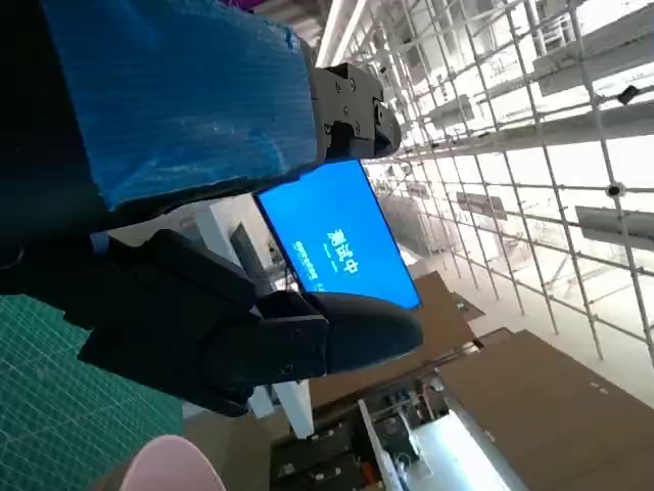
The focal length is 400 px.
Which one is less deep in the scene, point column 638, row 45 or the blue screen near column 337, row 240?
the blue screen near column 337, row 240
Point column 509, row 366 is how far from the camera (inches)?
about 123.1 inches
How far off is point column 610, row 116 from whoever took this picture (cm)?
about 233.4 centimeters
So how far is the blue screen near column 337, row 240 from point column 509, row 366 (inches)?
about 99.0 inches
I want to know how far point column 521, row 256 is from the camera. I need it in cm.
about 411.5 centimeters
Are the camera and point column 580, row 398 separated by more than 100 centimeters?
yes
